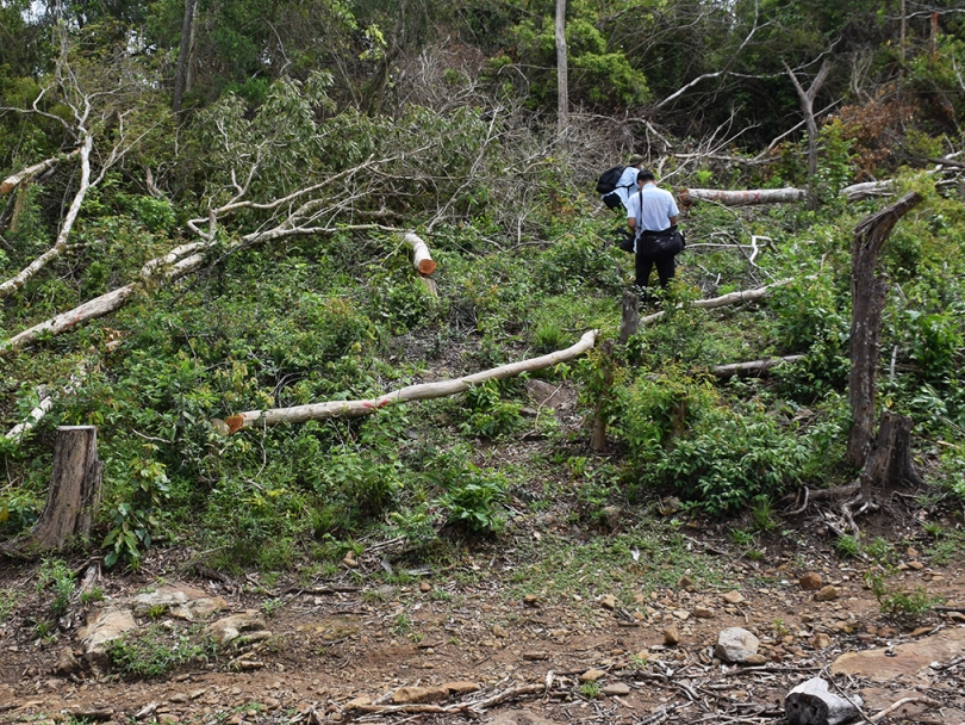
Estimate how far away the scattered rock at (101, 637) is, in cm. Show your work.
Endpoints: (128, 608), (86, 660)
True size: about 31.1 cm
Apparent size = sqrt((128 - 86)^2 + (660 - 608)^2) = 67 px
Focal length: about 900 px
Depth = focal length * true size / apparent size = 900 * 31.1 / 67 = 417.8 cm
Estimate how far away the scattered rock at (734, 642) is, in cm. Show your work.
Endpoints: (714, 644), (759, 644)
True size: about 18.8 cm
Apparent size = 759 - 714 = 45 px
Depth = focal length * true size / apparent size = 900 * 18.8 / 45 = 376.0 cm
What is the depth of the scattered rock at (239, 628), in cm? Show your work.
Endpoints: (211, 635), (265, 622)
True size: about 26.4 cm
Apparent size = sqrt((265 - 211)^2 + (635 - 622)^2) = 56 px
Depth = focal length * true size / apparent size = 900 * 26.4 / 56 = 424.3 cm
